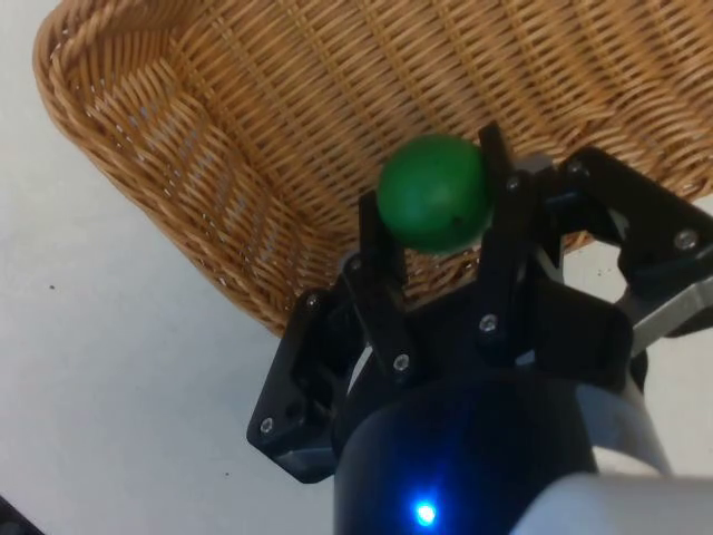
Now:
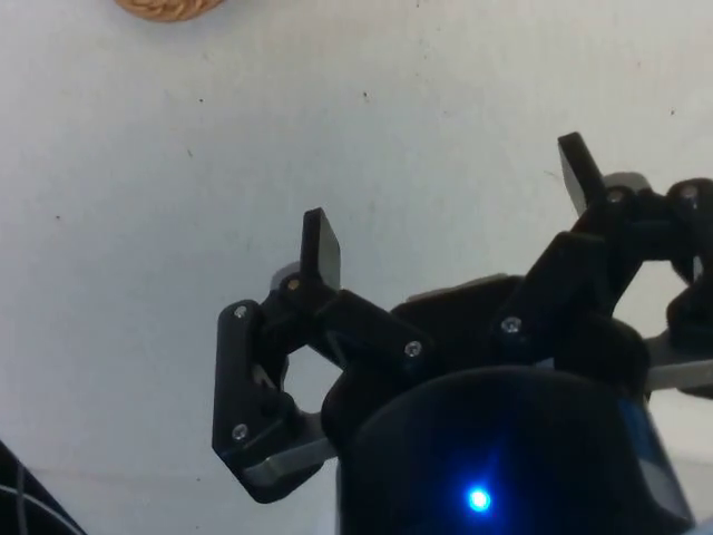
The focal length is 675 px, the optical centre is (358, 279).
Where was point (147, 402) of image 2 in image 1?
out of view
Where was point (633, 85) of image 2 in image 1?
out of view
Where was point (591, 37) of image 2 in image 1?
out of view
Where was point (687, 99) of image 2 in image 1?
out of view
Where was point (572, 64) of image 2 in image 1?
out of view
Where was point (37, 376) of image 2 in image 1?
out of view
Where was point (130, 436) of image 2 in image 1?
out of view
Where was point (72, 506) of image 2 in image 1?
out of view
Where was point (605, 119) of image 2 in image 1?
out of view
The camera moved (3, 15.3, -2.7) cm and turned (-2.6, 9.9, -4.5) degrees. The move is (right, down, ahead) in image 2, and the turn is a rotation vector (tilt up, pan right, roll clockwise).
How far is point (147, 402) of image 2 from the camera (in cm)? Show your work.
Match in image 1: out of view, so can't triangulate
Estimated depth ≈ 62.4 cm
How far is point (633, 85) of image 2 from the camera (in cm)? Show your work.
Match in image 1: out of view, so can't triangulate
Estimated depth ≈ 44.7 cm
